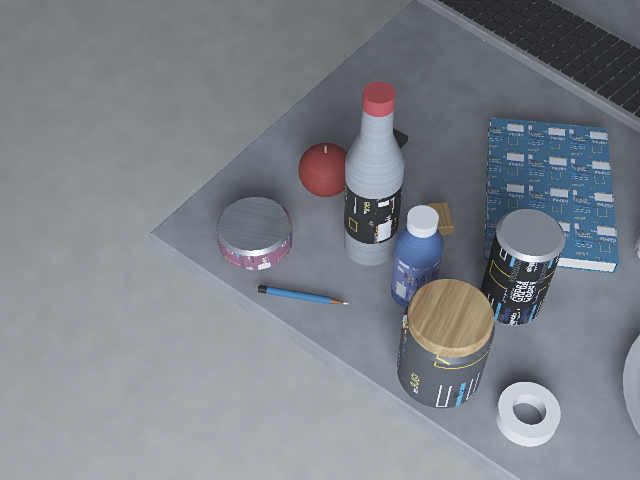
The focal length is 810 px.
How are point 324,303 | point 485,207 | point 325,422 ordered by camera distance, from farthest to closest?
point 325,422 → point 485,207 → point 324,303

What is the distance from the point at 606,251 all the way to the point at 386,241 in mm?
244

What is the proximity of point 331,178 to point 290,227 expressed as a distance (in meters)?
0.077

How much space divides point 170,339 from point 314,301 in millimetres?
851

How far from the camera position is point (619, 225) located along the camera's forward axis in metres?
0.936

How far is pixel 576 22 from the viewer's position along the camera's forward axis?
1.136 meters

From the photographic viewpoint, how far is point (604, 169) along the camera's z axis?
0.963m

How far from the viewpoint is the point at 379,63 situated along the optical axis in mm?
1114

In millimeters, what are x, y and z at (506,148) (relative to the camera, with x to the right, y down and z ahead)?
(228, -112, 986)

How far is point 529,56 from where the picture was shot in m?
1.097

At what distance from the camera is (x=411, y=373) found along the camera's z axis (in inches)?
30.23

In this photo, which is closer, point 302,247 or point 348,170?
point 348,170

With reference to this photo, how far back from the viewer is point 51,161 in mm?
1966

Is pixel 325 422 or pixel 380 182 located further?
pixel 325 422

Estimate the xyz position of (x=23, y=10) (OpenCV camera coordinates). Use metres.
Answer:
(-0.856, -0.663, 2.331)

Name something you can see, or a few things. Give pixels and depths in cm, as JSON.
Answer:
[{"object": "jar", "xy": [445, 342], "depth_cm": 71.3}, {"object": "bottle", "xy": [373, 181], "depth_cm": 79.5}]

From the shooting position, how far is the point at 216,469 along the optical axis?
148.7 centimetres

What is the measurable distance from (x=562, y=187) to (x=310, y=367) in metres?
0.798
